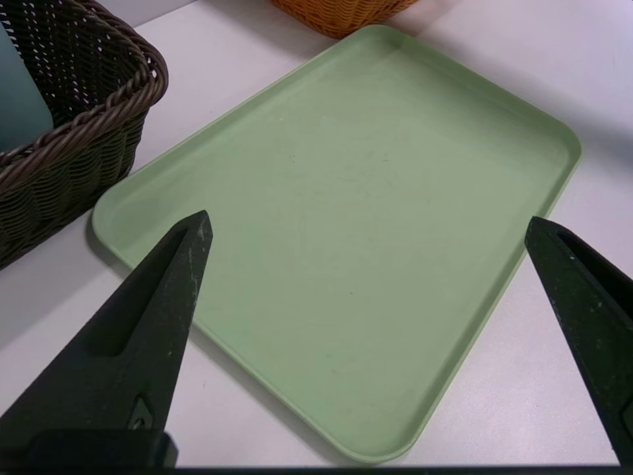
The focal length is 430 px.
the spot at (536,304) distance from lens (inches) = 12
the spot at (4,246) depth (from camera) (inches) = 11
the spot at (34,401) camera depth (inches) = 3
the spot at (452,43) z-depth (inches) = 20
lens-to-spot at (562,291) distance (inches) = 4
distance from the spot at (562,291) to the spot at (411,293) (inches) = 8
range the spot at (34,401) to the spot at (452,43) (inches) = 21
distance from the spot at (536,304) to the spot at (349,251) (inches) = 6
